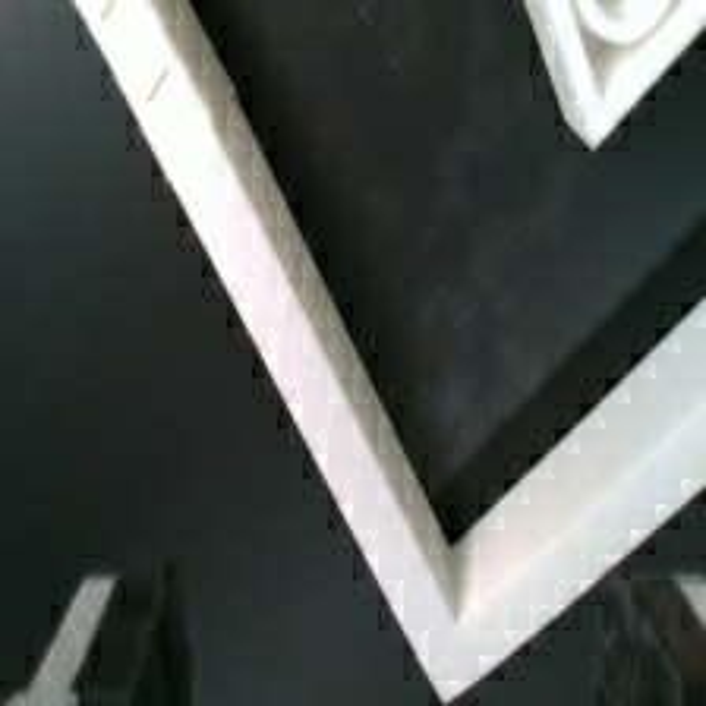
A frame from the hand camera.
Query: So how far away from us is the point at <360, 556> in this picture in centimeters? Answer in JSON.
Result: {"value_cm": 24.2}
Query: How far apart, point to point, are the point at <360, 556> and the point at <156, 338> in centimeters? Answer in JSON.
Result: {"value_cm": 11.1}
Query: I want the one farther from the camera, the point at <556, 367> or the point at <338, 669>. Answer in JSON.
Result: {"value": "point at <338, 669>"}
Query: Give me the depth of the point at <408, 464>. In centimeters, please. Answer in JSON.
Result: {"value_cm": 22.2}
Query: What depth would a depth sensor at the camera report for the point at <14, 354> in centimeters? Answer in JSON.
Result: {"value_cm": 23.0}
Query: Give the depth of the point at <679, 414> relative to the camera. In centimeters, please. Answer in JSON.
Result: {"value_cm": 18.2}
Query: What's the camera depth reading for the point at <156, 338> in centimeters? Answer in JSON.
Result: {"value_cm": 22.2}
